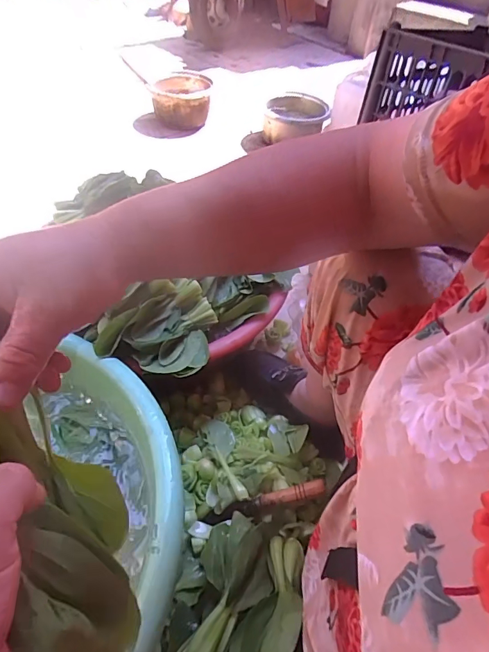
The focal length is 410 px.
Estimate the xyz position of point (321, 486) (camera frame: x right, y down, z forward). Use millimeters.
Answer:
(110, 228, 585)

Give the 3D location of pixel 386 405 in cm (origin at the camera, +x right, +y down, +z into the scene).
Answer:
(8.0, 4.5, 23.0)

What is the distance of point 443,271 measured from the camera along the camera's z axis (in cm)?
36.7

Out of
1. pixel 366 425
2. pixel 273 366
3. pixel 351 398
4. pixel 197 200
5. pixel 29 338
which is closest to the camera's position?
pixel 29 338

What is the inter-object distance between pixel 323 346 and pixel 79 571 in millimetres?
276

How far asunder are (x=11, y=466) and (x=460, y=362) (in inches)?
8.77

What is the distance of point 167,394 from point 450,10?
2.327 meters

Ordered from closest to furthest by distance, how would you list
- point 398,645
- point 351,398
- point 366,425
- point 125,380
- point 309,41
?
point 398,645 → point 366,425 → point 351,398 → point 125,380 → point 309,41

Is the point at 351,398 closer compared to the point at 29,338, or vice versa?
the point at 29,338

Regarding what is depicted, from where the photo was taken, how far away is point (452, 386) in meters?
0.198

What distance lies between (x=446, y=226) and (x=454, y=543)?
7.01 inches

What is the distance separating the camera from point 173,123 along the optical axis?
5.332 ft

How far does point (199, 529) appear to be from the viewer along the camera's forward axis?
0.595 m

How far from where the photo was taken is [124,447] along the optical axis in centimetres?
59.0

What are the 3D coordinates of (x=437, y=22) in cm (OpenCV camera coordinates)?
(95.1, -149.0, 201.7)

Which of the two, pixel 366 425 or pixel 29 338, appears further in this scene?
pixel 366 425

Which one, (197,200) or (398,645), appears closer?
(398,645)

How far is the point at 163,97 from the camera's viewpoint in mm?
1532

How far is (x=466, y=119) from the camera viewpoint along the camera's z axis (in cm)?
22.0

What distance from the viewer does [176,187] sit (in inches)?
10.80

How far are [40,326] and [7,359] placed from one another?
0.023 meters

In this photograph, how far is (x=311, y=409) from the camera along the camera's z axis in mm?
668

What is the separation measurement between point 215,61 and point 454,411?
2.486m
